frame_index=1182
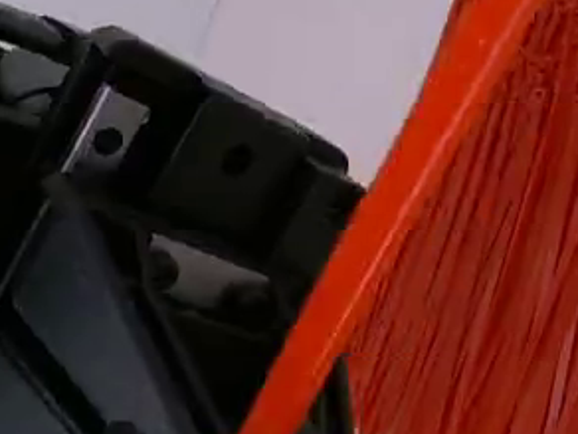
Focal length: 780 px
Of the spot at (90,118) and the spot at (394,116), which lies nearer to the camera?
It's the spot at (90,118).

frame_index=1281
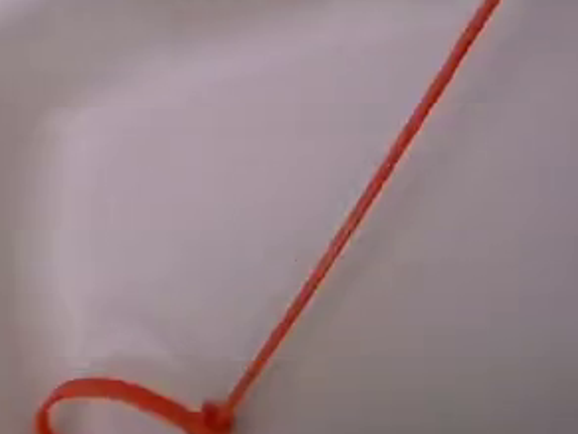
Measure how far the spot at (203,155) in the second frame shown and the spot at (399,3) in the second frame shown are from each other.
roughly 5 centimeters

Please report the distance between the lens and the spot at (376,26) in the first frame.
I'd say 64 centimeters.

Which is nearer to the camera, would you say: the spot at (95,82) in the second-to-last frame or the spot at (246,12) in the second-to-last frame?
The spot at (95,82) in the second-to-last frame is in front.

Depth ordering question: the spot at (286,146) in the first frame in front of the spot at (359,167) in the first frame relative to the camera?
yes

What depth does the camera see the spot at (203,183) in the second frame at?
It's roughly 18 centimeters from the lens.

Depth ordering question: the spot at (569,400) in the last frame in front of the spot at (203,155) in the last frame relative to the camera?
yes

